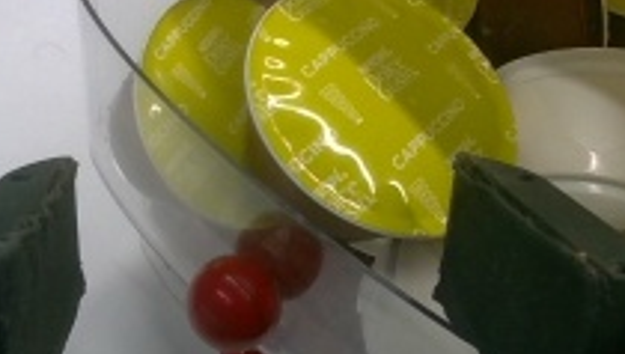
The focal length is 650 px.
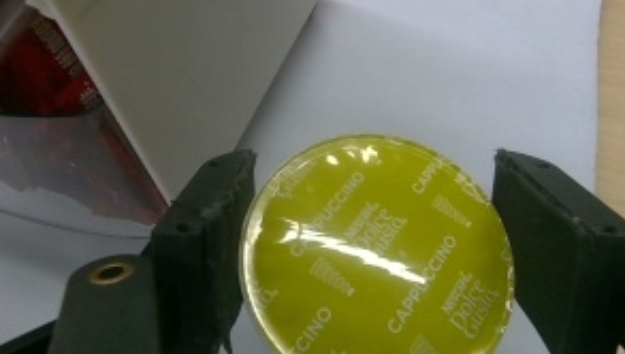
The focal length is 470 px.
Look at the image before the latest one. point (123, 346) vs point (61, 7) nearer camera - point (123, 346)
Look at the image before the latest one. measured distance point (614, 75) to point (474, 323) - 106 millimeters
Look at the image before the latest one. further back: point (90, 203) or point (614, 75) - point (90, 203)
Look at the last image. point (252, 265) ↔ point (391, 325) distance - 27 millimeters
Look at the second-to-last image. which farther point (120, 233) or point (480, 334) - point (120, 233)
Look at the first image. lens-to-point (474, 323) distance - 94 millimeters
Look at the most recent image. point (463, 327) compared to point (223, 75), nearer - point (463, 327)
